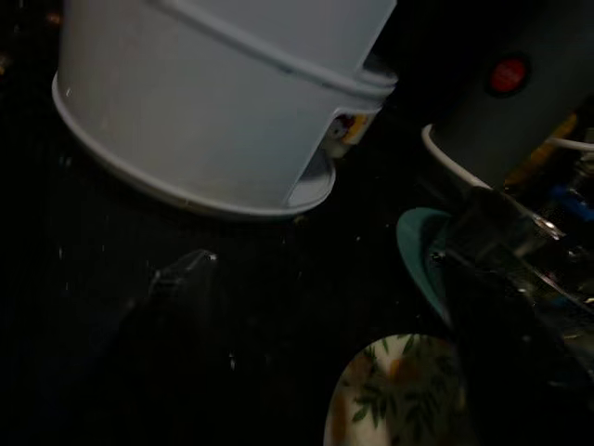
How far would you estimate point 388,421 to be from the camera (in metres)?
0.188

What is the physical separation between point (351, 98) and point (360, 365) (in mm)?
153

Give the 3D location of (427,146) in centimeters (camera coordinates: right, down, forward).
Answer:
(16.5, -8.9, 47.6)

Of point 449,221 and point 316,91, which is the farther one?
point 449,221

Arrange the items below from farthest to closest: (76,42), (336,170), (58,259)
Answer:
(336,170), (76,42), (58,259)

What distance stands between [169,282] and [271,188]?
16.0 cm

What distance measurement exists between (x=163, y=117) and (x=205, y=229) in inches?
2.82

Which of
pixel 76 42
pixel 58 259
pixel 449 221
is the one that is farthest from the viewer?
pixel 449 221

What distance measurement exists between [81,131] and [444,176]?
1.307ft

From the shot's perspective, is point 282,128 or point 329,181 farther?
point 329,181

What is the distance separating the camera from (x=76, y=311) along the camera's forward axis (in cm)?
15.9

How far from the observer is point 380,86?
0.802 feet

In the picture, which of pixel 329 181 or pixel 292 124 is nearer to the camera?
pixel 292 124

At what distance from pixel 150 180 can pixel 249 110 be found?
2.98 inches

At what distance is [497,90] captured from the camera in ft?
1.390

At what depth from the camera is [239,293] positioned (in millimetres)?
212

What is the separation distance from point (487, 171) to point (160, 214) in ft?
1.297

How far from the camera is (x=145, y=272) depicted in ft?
0.632

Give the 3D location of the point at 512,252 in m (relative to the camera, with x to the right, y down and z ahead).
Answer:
(0.146, 0.024, 0.253)

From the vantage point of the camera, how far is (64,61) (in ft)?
0.779

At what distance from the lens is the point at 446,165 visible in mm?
455

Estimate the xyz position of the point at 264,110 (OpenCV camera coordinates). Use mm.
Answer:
(-18, -59, 210)

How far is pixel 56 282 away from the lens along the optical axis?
0.165m
